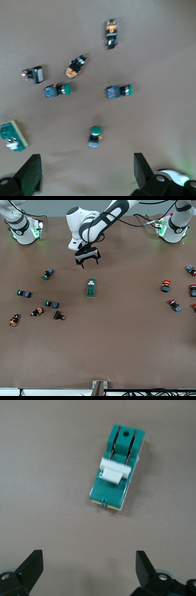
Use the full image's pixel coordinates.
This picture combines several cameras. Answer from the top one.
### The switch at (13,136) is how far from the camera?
Approximately 56.6 cm.

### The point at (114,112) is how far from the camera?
Approximately 55.1 cm.

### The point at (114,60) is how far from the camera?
Approximately 48.5 cm.

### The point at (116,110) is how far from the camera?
Approximately 54.7 cm.

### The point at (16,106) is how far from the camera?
Approximately 56.0 cm.

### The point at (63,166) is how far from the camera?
Approximately 65.8 cm.

